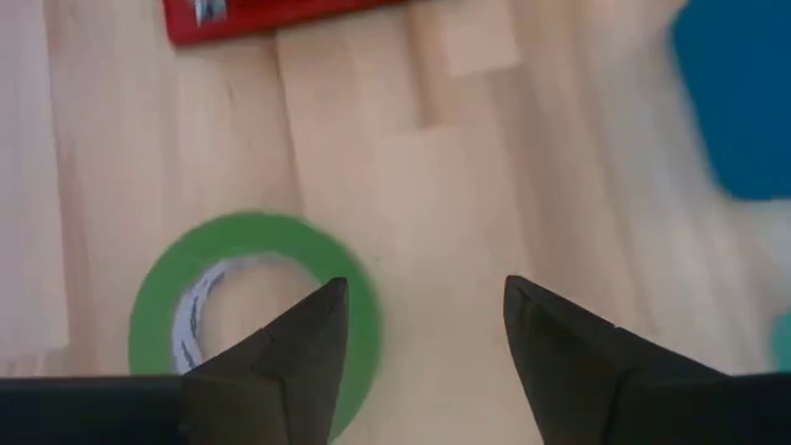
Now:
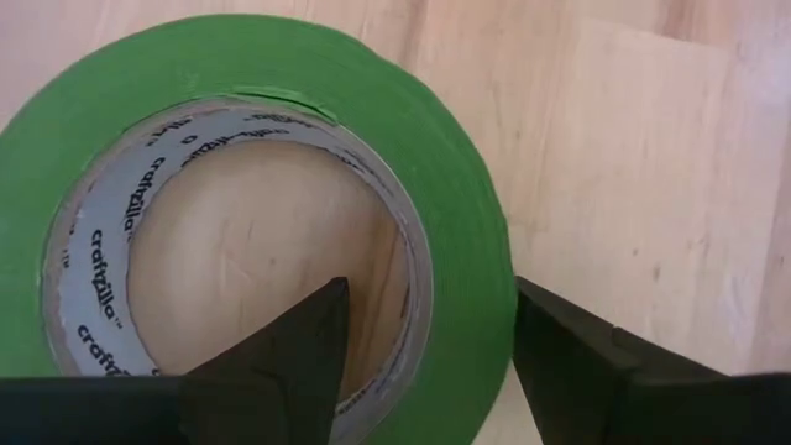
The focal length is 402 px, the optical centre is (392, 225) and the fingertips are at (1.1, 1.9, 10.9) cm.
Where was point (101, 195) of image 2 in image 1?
[178, 325]
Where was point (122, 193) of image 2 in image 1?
[186, 320]
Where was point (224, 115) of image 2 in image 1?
[217, 271]
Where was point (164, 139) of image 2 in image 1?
[196, 287]
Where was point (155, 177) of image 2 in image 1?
[197, 306]
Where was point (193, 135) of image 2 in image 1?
[206, 280]
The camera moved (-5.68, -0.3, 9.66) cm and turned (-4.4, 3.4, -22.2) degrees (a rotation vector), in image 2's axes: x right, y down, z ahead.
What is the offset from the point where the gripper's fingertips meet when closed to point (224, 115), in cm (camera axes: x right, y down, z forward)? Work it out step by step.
Same point in image 1: (217, 271)
Lens distortion: small
Without the rotation = (217, 271) rotated by (4.4, -3.4, 22.2) degrees = (190, 165)
Parallax in y = 165 - 115 = 50 px
Pixels from centre = 165 - 225 = -60 px
Depth = (focal length * move down - pixels from centre * move ahead) / parallax = (402 * (-0.3) - (-60) * 9.66) / 50 = (-120.6 - (-579.6)) / 50 = 459 / 50 = 9.2 cm
Right of the camera = (x - centre x) * depth / focal length = (224 - 392) * 9.2 / 402 = -3.8 cm
Down from the camera = (y - centre y) * depth / focal length = (115 - 225) * 9.2 / 402 = -2.5 cm
Offset = (right, down, depth) - fingertips = (-3.8, -2.5, 9.2) - (1.1, 1.9, 10.9) = (-4.9, -4.4, -1.7) cm
If I closed now, would that point be between the fingertips? no
